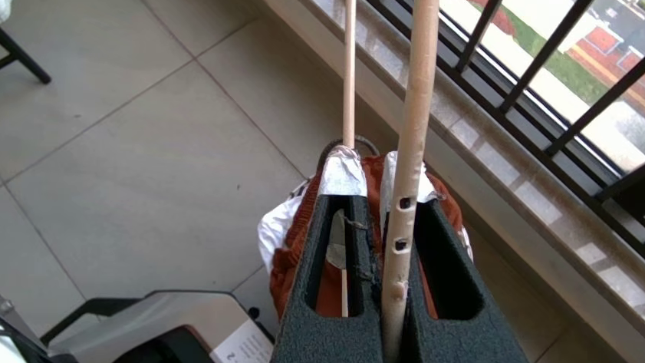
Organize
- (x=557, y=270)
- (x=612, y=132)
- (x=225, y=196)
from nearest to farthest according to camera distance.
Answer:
(x=612, y=132) < (x=557, y=270) < (x=225, y=196)

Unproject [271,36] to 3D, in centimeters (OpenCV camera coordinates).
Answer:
(-14.7, -42.3, 144.9)

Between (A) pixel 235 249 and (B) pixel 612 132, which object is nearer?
(B) pixel 612 132

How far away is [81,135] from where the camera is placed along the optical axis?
1347 mm

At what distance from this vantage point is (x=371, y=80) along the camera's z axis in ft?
3.81

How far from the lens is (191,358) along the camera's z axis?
0.89m

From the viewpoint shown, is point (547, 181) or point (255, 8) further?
point (255, 8)

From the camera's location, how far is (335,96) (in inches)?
54.16

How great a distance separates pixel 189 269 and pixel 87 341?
1.080 feet

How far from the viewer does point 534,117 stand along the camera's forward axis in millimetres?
982

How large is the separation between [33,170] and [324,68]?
818mm

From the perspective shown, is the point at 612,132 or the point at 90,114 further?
the point at 90,114

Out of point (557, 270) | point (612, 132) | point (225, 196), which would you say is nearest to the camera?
point (612, 132)

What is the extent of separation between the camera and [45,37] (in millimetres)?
1464

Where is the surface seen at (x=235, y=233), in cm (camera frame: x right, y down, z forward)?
(-21.3, 12.8, 124.0)

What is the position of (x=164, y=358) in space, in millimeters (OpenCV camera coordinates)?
(-286, 320, 906)

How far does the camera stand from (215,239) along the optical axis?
123.6 centimetres

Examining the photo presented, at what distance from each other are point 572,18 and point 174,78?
1.04 m

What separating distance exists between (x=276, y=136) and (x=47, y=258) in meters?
0.65

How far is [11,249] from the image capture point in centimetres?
123.7

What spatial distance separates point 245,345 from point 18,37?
46.95 inches

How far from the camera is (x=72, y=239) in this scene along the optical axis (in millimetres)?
1242

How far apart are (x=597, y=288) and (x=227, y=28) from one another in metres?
1.16
